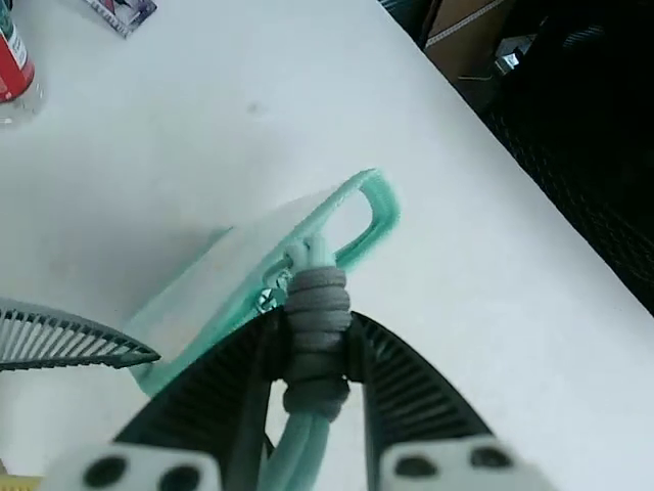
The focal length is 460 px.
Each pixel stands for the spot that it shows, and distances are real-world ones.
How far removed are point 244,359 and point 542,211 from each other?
0.433 m

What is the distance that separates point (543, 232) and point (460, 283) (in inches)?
4.44

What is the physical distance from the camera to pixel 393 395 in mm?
99

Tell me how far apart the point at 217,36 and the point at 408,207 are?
24.3cm

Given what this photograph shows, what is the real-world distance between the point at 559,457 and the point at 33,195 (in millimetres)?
472

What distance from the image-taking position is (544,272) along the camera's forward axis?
446 mm

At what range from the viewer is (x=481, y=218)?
448 mm

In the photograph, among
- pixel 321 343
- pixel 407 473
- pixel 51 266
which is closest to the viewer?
pixel 407 473

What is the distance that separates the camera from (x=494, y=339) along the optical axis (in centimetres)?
41.0

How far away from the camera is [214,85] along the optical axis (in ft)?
1.381

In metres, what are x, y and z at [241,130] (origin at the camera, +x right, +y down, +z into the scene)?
(-0.085, -0.103, 0.413)

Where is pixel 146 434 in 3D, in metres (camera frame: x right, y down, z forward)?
(-0.034, 0.034, 0.084)

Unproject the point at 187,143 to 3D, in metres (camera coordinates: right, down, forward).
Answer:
(-0.127, -0.087, 0.395)

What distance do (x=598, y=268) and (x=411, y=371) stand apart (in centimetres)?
43.4

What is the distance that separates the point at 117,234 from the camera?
356 millimetres

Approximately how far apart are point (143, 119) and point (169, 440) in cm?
36.7

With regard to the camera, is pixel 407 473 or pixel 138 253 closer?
pixel 407 473

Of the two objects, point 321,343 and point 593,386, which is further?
point 593,386

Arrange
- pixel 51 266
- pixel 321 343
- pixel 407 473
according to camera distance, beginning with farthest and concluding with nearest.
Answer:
pixel 51 266, pixel 321 343, pixel 407 473

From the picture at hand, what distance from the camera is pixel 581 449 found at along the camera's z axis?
15.65 inches

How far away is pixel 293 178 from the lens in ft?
1.347

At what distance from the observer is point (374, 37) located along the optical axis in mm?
488
